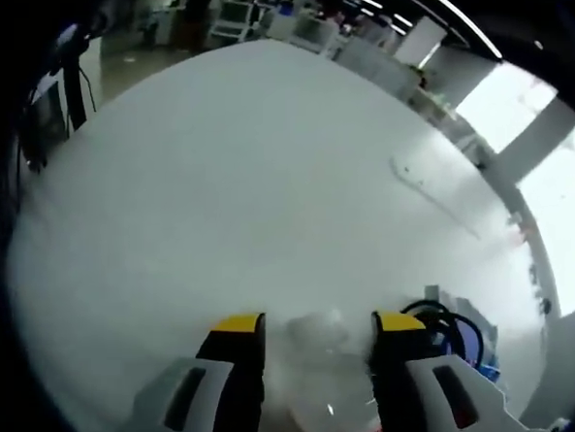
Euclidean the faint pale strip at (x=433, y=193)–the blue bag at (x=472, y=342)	267mm
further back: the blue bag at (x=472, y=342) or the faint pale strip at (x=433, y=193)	The faint pale strip
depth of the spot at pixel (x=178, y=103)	220mm
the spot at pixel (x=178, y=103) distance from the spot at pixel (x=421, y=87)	3363mm
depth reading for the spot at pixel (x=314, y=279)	155mm
